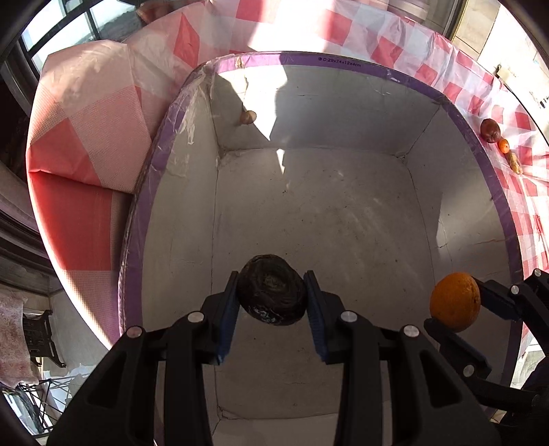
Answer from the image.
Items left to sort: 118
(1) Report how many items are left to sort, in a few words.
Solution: 118 items
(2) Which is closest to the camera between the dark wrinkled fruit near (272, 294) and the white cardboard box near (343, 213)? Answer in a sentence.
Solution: It looks like the dark wrinkled fruit is nearer.
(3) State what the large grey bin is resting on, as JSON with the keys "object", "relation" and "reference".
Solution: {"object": "large grey bin", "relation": "on", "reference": "cloth"}
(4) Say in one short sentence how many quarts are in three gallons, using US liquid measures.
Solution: Three US gallons make 12 quarts.
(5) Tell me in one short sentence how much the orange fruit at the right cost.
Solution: I can't tell what the orange fruit cost from a photo.
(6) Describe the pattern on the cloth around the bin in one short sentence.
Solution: The cloth has a red-and-white checked pattern.
